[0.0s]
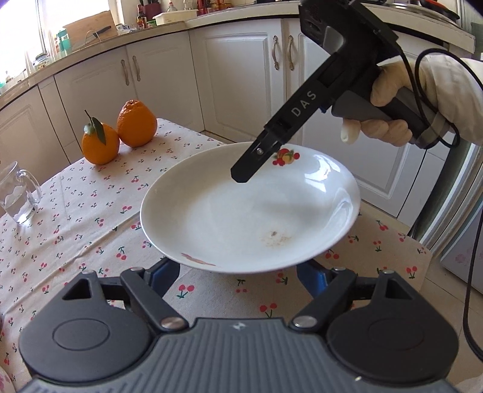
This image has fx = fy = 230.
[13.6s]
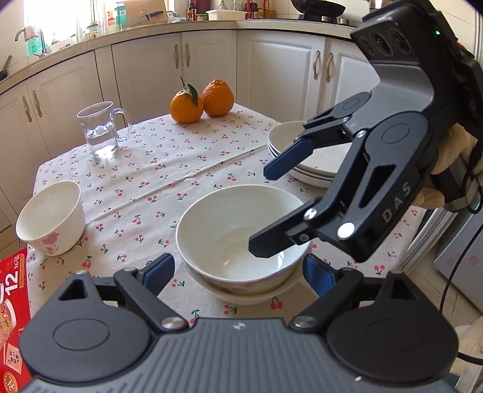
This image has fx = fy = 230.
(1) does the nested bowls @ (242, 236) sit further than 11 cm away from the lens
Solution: yes
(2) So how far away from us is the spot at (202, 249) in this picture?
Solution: 18.4 cm
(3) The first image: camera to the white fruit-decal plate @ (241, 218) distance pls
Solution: 18.5 cm
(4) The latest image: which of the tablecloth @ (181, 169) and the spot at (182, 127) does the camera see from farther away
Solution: the spot at (182, 127)
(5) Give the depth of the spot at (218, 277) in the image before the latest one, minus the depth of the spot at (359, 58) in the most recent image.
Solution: -48.2 cm
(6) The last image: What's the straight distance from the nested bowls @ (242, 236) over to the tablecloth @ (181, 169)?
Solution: 19.5 cm
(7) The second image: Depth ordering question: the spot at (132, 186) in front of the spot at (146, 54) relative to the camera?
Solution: yes
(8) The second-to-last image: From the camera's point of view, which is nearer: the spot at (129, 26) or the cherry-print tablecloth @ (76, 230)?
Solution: the cherry-print tablecloth @ (76, 230)
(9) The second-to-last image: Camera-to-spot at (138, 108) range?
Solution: 36.1 cm
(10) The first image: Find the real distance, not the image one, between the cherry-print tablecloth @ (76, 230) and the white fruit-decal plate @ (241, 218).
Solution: 23.7 cm
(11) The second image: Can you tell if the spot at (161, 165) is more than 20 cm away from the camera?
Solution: yes
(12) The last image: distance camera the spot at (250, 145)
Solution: 41.6 cm
